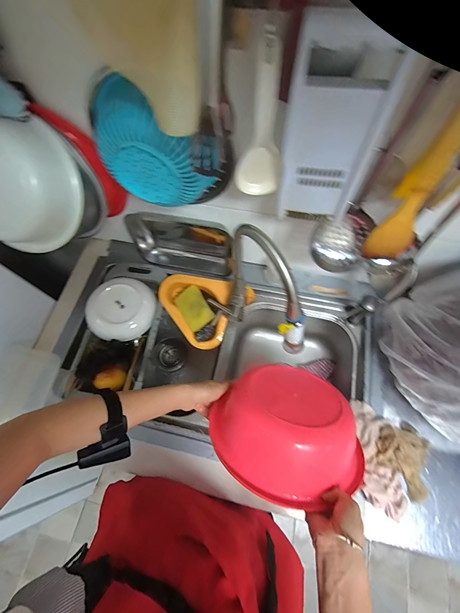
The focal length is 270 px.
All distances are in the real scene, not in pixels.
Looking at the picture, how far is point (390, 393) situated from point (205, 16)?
0.783 meters

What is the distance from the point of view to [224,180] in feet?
1.681

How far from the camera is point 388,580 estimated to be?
122.0cm

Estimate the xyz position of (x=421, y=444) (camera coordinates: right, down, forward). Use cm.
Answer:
(41.6, 30.1, 58.9)

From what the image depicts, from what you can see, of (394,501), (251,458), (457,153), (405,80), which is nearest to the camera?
(405,80)

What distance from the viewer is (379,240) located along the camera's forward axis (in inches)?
17.58

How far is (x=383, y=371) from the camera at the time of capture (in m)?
0.696

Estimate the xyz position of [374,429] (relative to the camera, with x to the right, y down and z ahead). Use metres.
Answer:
(0.323, 0.276, 0.608)

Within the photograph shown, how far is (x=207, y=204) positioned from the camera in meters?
0.620

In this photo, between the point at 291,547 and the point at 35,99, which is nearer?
the point at 35,99

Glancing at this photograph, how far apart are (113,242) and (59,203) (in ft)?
1.292

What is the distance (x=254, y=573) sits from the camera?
1.315 ft

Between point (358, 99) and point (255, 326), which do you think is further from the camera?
point (255, 326)

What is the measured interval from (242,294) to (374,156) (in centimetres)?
41.9

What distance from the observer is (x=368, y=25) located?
0.239 metres

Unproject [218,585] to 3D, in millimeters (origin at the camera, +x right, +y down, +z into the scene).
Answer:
(-14, 355, 345)

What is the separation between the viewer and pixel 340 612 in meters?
0.296

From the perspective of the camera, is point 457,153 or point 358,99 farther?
point 457,153

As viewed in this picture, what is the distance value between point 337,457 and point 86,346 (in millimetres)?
656

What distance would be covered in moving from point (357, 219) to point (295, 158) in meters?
0.190

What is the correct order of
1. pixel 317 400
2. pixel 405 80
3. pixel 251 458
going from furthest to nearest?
1. pixel 317 400
2. pixel 251 458
3. pixel 405 80

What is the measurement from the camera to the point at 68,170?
0.484 metres

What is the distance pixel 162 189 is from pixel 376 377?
2.156 feet
